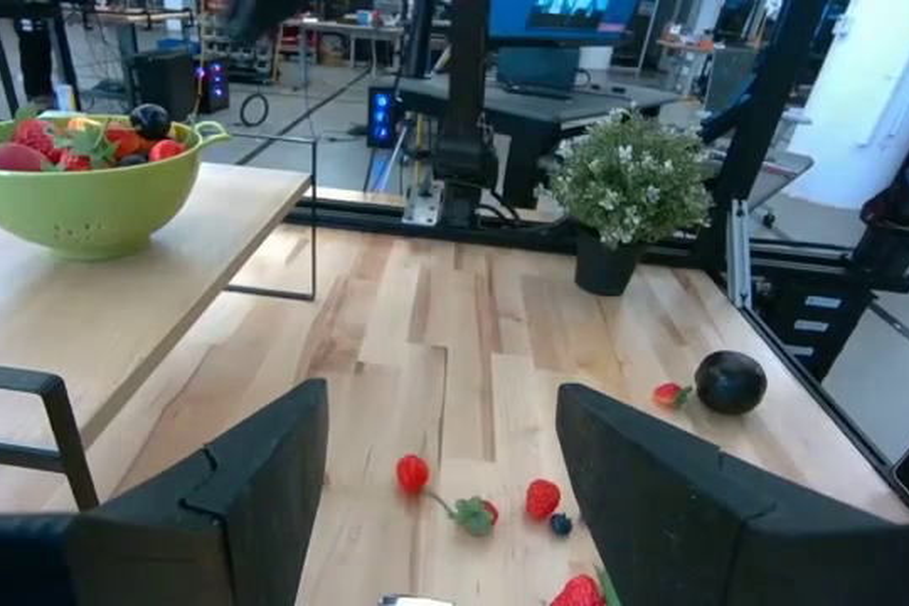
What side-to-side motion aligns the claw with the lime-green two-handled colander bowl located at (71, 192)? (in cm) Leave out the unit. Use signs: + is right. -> -18.8
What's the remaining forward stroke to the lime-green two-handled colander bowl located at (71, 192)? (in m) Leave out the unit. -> 0.201
